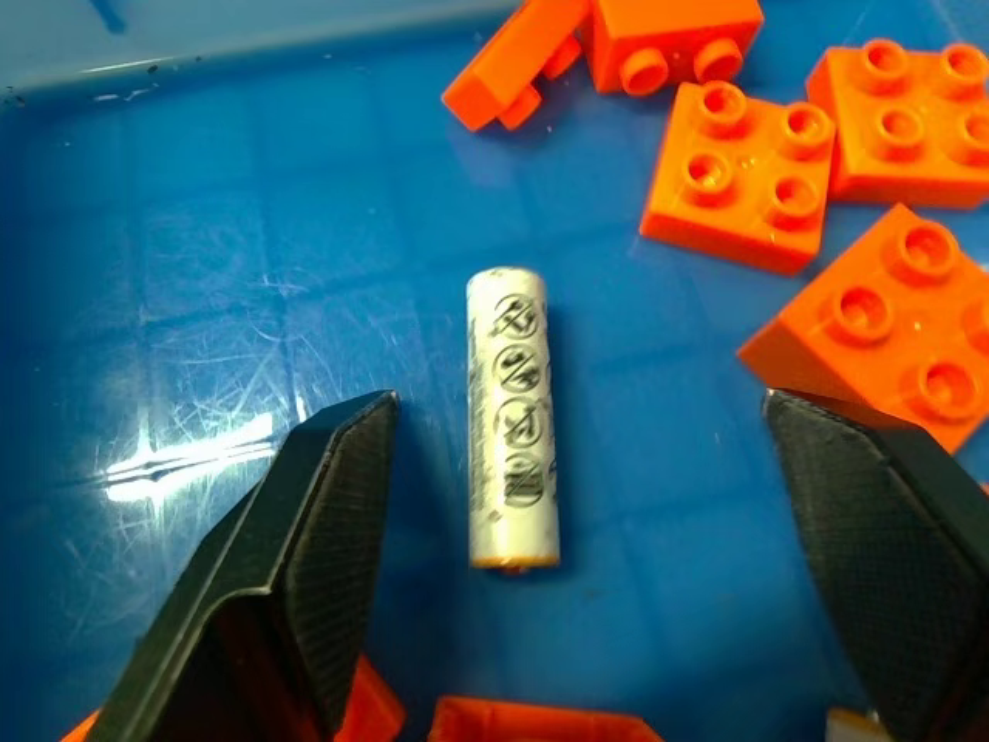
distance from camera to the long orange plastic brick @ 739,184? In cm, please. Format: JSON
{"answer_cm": 11.3}
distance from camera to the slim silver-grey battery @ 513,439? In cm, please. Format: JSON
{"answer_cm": 9.5}
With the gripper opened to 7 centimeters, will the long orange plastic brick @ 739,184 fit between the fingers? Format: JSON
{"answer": true}
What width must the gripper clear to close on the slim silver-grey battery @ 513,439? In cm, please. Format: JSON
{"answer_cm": 1.3}
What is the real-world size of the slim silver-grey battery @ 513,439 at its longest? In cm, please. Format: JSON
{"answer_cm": 4.9}
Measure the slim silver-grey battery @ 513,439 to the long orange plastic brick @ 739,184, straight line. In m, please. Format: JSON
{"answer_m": 0.065}
